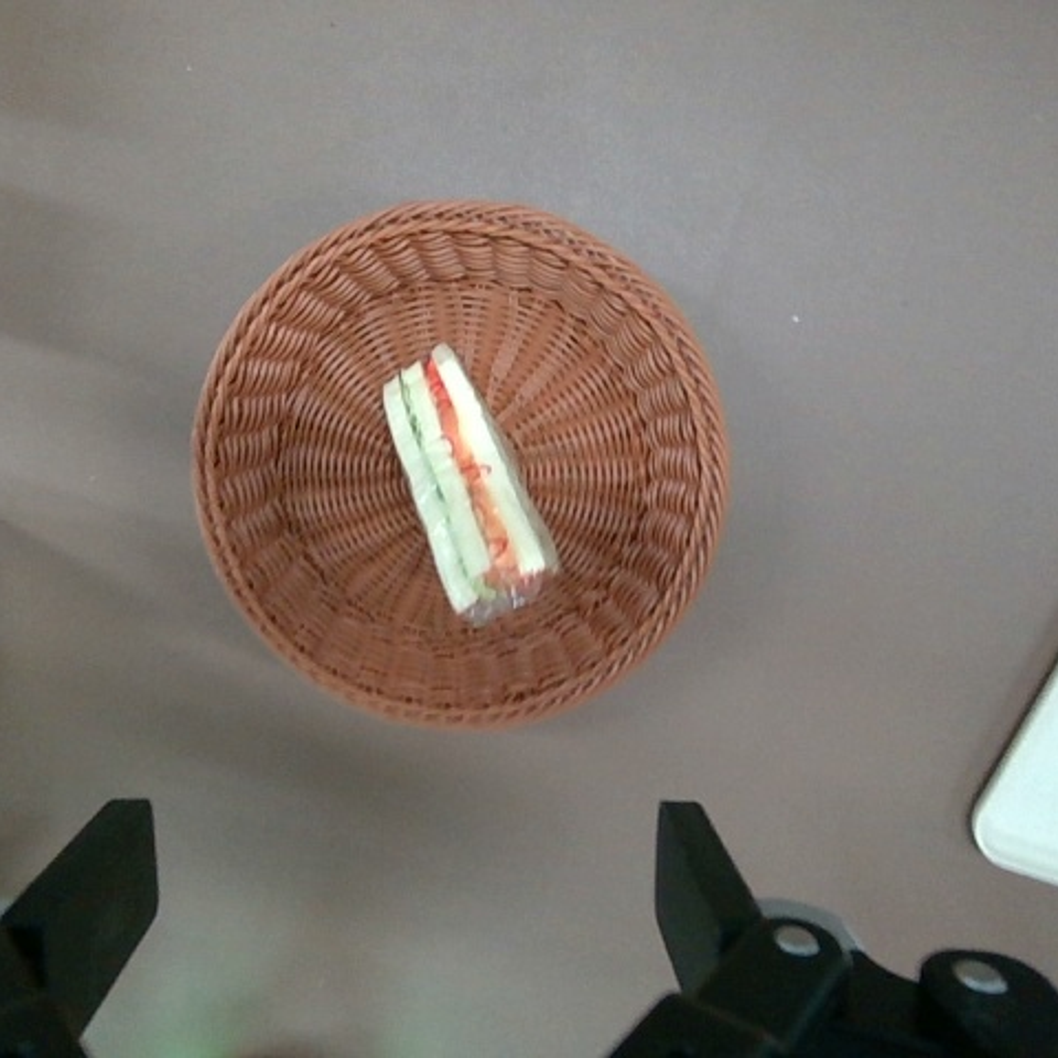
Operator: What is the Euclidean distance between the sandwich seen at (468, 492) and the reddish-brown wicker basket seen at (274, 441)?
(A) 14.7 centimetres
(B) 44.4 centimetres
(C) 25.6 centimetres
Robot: (A)
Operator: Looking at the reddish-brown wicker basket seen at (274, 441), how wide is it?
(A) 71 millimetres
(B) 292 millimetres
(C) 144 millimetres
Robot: (B)
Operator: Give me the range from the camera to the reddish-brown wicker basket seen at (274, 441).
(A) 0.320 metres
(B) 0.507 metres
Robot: (B)
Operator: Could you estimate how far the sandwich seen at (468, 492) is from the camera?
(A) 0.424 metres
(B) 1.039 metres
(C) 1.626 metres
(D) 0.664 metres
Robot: (A)
